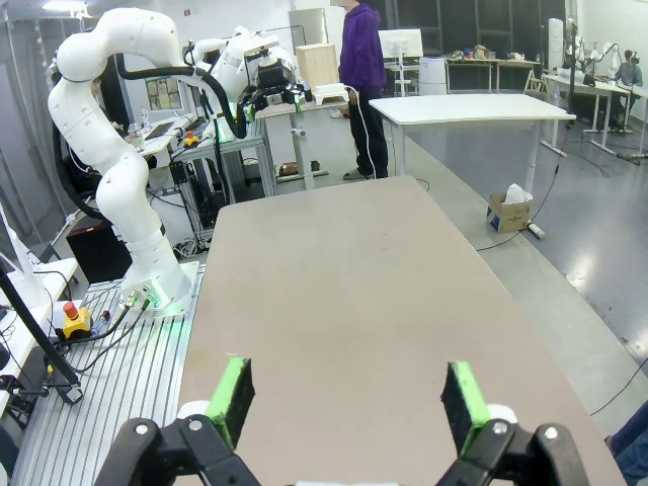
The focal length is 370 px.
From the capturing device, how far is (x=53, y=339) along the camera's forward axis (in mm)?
860

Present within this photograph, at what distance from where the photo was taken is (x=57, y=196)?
346.1cm

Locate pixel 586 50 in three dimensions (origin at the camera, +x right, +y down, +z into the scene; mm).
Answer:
(3933, -3104, 3784)

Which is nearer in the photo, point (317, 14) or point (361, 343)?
point (361, 343)

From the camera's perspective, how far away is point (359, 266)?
0.754m

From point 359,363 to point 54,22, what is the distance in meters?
5.224

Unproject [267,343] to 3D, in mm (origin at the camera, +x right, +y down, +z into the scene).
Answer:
(-98, 150, 611)

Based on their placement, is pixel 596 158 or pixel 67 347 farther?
pixel 596 158

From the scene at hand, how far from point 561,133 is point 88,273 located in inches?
217.32

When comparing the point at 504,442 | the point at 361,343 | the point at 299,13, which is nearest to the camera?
the point at 504,442

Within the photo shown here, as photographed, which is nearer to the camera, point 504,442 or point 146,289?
point 504,442

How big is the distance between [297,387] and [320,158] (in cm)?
334.6

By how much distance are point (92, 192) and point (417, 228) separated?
8.633ft

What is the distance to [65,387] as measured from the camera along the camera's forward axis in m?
0.656

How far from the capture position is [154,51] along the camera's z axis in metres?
0.663

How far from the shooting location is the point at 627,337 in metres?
1.428

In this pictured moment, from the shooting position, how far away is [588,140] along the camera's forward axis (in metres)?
3.798

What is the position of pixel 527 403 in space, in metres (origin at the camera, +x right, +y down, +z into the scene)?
(0.292, 0.211, 0.438)

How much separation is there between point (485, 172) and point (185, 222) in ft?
8.777

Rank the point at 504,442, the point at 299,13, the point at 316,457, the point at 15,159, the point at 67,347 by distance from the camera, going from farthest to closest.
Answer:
the point at 299,13
the point at 15,159
the point at 67,347
the point at 316,457
the point at 504,442

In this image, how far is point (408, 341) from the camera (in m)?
0.575

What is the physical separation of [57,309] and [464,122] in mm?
1893

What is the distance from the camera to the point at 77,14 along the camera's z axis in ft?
10.733
